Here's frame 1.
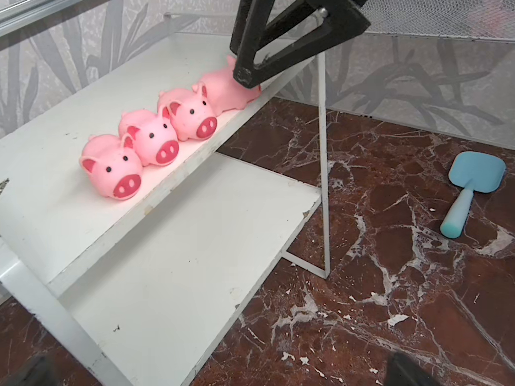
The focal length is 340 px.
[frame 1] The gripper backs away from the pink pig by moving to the right.
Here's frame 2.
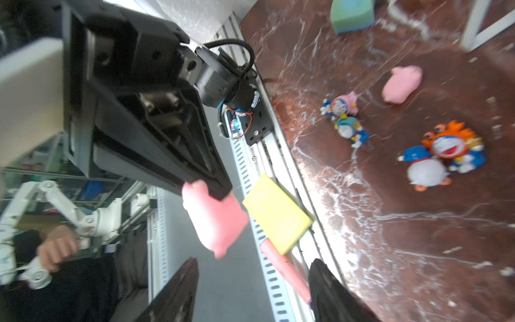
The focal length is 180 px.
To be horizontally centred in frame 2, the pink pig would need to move left.
